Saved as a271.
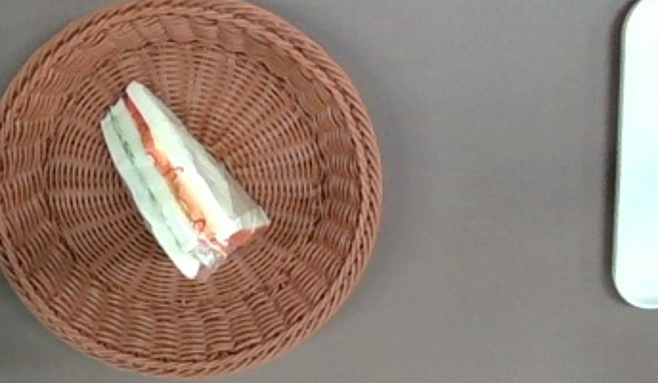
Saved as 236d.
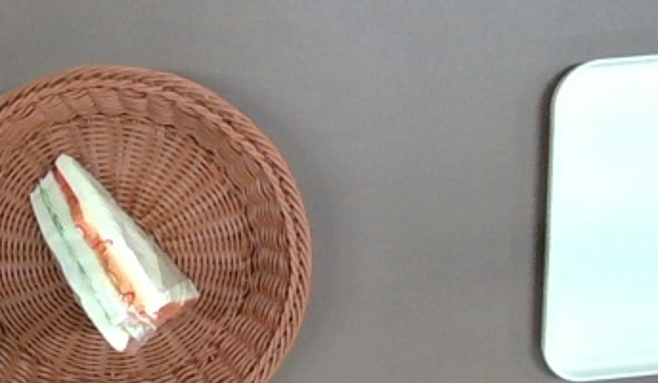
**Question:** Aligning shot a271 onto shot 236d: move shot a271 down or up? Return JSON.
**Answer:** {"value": "down"}

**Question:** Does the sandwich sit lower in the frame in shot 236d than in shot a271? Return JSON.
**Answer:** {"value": "yes"}

